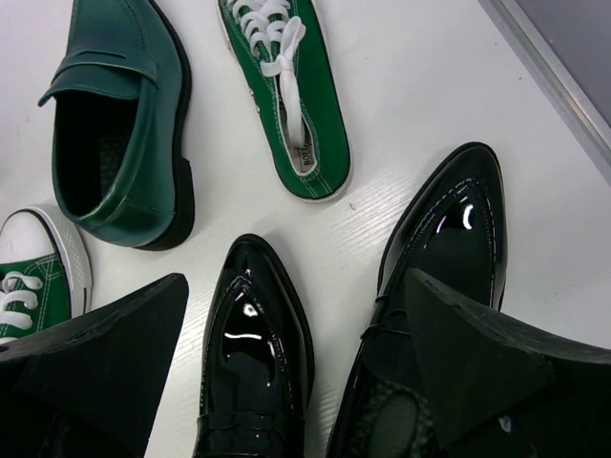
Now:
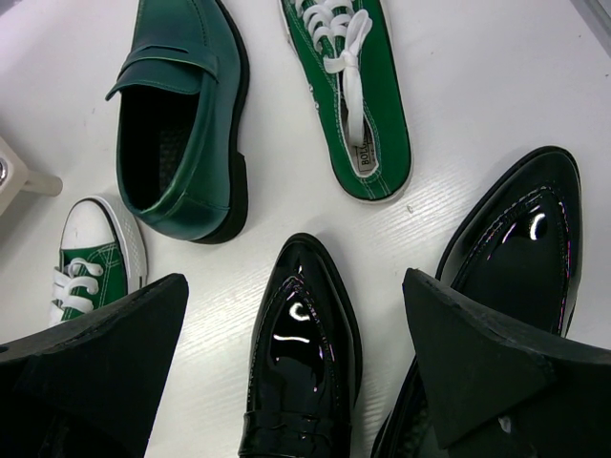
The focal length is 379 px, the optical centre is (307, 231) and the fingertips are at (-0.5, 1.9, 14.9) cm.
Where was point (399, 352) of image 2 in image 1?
[348, 346]
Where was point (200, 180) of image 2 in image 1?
[142, 185]
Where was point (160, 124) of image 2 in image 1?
[100, 130]
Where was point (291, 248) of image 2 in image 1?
[238, 249]
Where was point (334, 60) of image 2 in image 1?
[270, 64]
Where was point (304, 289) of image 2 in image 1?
[251, 288]
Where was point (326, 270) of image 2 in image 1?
[273, 269]
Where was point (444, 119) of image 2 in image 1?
[380, 121]
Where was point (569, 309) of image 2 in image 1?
[498, 291]
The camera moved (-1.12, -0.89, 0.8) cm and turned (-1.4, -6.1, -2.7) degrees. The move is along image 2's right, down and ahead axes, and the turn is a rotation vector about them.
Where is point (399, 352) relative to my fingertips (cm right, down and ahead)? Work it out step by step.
Match in image 1: (348, 346)
Lens distortion: small
Without the rotation = (348, 346) rotated by (1.4, 6.1, 2.7) degrees = (384, 341)
Disparity in x = 384 - 399 = -15 px
Pixels from centre = 384 - 307 = 77 px
Depth = (focal length × move right - pixels from centre × move ahead) / disparity = (379 × (-1.12) - 77 × 0.8) / (-15) = (-424.48 - 61.6) / (-15) = -486.08 / (-15) = 32.4 cm
Right of the camera = (x - centre x) × depth / focal length = (399 - 307) × 32.4 / 379 = 7.9 cm
Down from the camera = (y - centre y) × depth / focal length = (352 - 231) × 32.4 / 379 = 10.3 cm
From the fingertips = (right, down, depth) - fingertips = (7.9, 10.3, 32.4) - (-0.5, 1.9, 14.9) = (8.4, 8.4, 17.5) cm
Would closing now pinch that exact spot? no
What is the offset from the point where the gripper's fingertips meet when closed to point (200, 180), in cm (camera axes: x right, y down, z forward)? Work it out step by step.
Match in image 1: (142, 185)
Lens distortion: small, but the point shifts too little to triangulate reliably
Depth by eye ≈ 30.3 cm
Right of the camera = (x - centre x) × depth / focal length = (200 - 307) × 30.3 / 379 = -8.6 cm
Down from the camera = (y - centre y) × depth / focal length = (180 - 231) × 30.3 / 379 = -4.1 cm
From the fingertips = (right, down, depth) - fingertips = (-8.6, -4.1, 30.3) - (-0.5, 1.9, 14.9) = (-8.1, -6.0, 15.4) cm
Would closing now pinch that exact spot? no
